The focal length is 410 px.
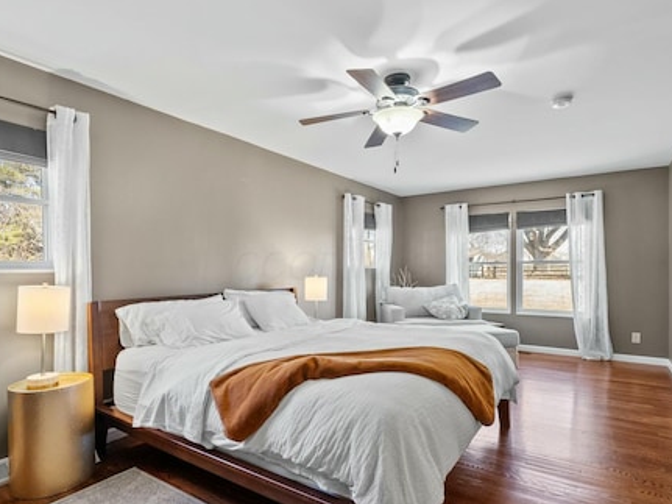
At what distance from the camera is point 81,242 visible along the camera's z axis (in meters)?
2.67

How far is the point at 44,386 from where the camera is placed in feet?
7.49

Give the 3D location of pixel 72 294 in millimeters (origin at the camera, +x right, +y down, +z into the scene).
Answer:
(-1716, 277, 2637)

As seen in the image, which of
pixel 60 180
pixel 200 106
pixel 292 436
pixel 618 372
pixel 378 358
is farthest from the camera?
pixel 618 372

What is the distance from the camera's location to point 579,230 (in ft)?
18.1

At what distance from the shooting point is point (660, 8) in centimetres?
205

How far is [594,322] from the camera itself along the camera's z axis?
5360 millimetres

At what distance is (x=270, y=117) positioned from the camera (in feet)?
11.4

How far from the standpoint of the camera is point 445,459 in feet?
5.45

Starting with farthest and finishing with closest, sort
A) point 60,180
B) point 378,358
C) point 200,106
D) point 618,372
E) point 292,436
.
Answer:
point 618,372 → point 200,106 → point 60,180 → point 378,358 → point 292,436

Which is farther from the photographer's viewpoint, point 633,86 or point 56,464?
point 633,86

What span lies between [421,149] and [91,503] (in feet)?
13.1

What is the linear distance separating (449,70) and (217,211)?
7.58 feet

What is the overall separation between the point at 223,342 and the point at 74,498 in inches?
45.4

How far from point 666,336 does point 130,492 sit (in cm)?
595

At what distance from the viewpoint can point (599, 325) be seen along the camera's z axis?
17.6ft

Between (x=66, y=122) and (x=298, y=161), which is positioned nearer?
(x=66, y=122)

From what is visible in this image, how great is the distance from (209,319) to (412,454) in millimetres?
1983

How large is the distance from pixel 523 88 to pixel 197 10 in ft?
7.08

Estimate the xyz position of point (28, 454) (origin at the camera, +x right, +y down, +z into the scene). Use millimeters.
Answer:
(-1659, 1096, 2158)

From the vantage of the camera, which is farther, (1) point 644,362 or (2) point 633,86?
(1) point 644,362

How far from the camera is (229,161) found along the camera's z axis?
3971 millimetres

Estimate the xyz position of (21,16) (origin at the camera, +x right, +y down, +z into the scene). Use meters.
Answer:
(-1.62, -1.21, 2.13)
